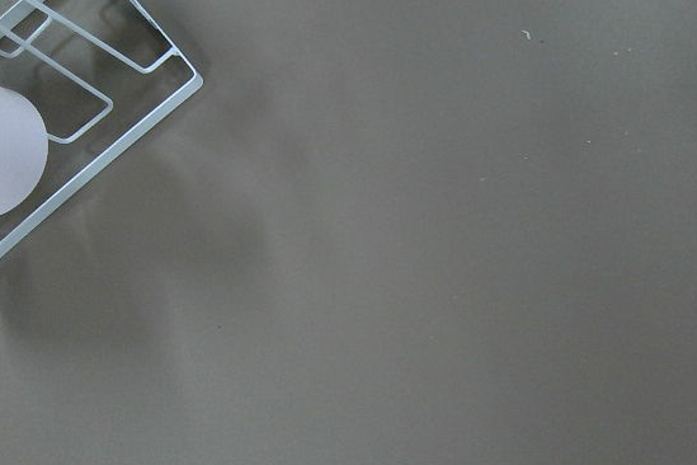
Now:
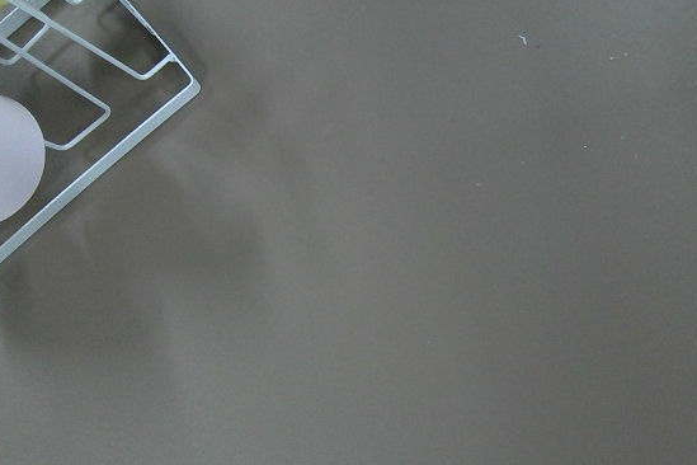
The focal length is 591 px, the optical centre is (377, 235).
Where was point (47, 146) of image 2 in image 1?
[50, 139]
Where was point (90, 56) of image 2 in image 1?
[93, 49]
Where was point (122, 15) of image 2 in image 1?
[125, 9]
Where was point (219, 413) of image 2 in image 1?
[220, 407]
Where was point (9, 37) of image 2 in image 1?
[13, 29]
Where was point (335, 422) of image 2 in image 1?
[337, 417]
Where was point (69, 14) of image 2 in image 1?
[72, 7]
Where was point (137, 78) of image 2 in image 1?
[140, 71]
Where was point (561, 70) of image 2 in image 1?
[565, 65]
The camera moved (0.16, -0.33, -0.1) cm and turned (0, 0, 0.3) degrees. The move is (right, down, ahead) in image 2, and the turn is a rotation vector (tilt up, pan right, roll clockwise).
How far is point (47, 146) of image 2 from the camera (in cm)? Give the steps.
Match in image 1: (50, 139)
Lens distortion: small
With the camera's turn undone = (50, 139) rotated by (0, 0, -0.3) degrees = (50, 141)
Disparity in y = 141 - 146 = -5 px, too small to triangulate
Depth ≈ 40.2 cm
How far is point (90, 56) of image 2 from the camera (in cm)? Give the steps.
Match in image 1: (93, 49)
Lens distortion: small
With the camera's turn undone = (93, 49) rotated by (0, 0, -0.3) degrees = (92, 50)
Disparity in y = 50 - 56 = -6 px, too small to triangulate
Depth ≈ 42.6 cm
